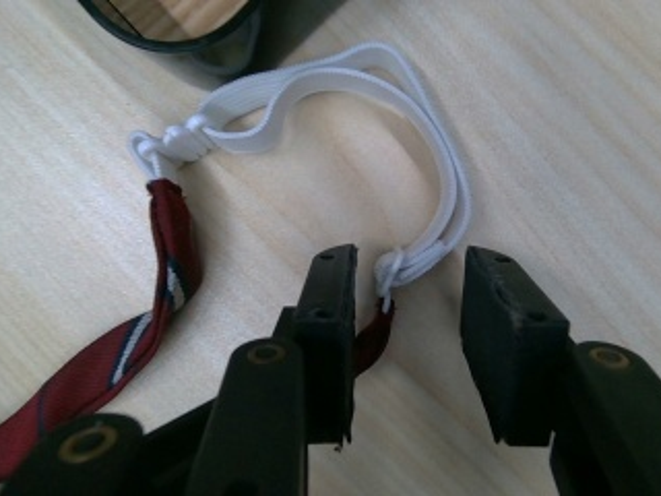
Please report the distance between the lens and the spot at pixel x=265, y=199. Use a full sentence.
Seen from the camera, the spot at pixel x=265, y=199 lies at a depth of 11.8 cm.
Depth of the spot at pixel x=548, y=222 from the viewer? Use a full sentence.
The spot at pixel x=548, y=222 lies at roughly 11.3 cm from the camera.
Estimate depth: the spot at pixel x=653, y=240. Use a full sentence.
The camera sees the spot at pixel x=653, y=240 at a depth of 11.1 cm.
